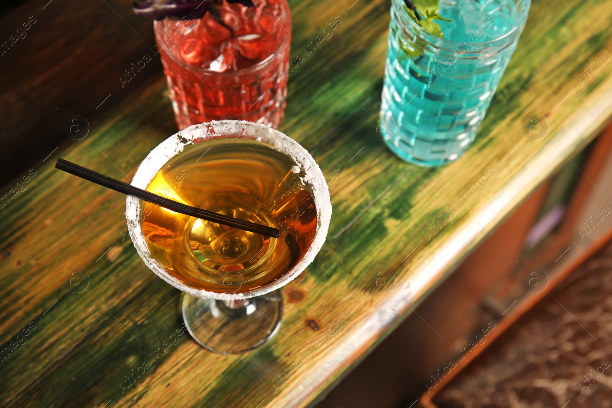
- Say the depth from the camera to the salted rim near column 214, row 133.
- Estimated at 52 centimetres.
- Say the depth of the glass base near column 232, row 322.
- Estimated at 61 centimetres.
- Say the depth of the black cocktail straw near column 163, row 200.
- Estimated at 49 centimetres.
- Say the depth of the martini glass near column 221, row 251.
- Estimated at 56 centimetres.
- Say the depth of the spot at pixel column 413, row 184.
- Estimated at 63 centimetres.
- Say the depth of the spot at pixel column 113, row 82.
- Estimated at 80 centimetres.
